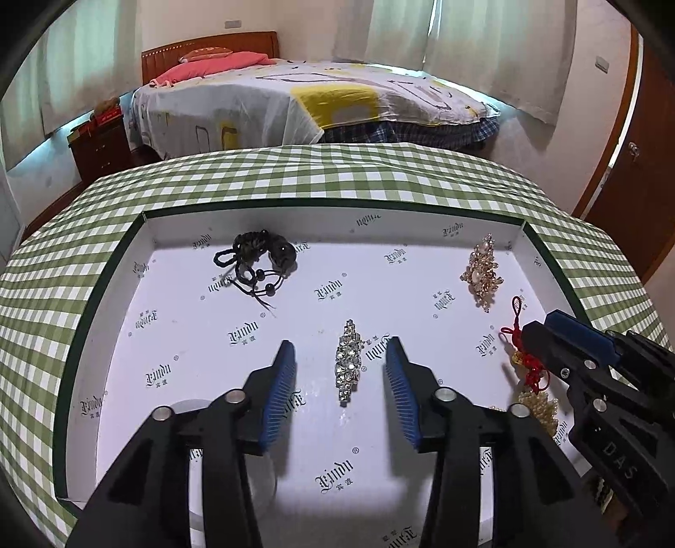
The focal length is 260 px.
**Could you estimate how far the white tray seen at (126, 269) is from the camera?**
14 cm

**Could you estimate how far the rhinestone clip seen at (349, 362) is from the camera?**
13 cm

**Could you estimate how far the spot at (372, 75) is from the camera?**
81 cm

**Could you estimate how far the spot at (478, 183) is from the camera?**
35 cm

